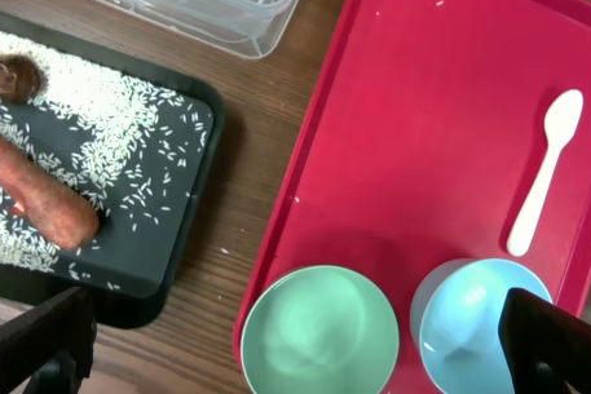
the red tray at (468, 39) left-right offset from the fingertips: 15.0 centimeters right.
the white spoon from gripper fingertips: 37.9 centimeters.
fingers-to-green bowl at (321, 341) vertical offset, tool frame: 21.8 centimeters down.
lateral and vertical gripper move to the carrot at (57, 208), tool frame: 16.9 centimeters left, then 8.4 centimeters down.
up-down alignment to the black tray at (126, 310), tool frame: 17.6 centimeters down.
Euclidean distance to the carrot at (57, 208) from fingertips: 25.8 centimeters.
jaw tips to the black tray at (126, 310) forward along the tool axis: 17.1 centimeters.
